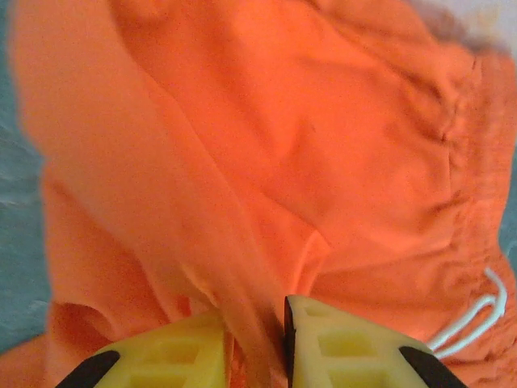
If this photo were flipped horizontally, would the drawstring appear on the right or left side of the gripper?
left
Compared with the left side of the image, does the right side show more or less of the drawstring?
more
